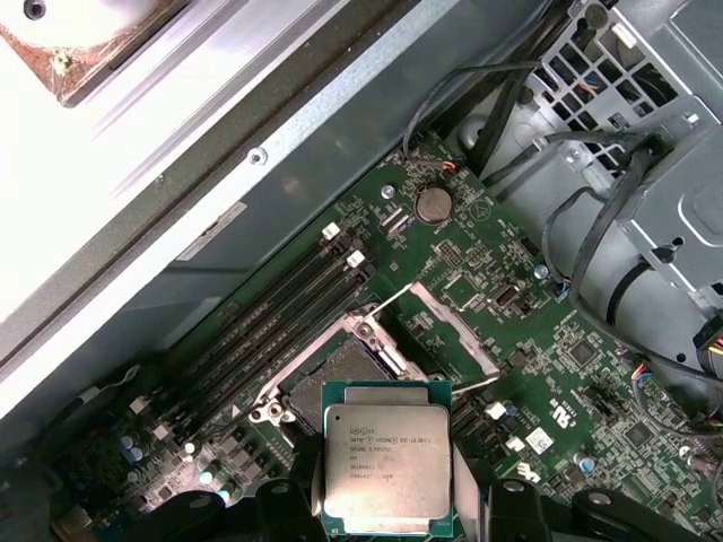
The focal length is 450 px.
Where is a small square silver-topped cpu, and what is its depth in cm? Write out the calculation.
Pixel: (388, 460)
Edge pixels: (387, 404), (387, 517)
Size in pixels = 517 - 404 = 113 px
True size ≈ 3.6 cm
Depth = focal length · true size / size in pixels = 450 · 3.6 / 113 = 14.3 cm
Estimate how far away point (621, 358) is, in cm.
26.0
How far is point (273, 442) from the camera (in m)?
0.27
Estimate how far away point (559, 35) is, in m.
0.23
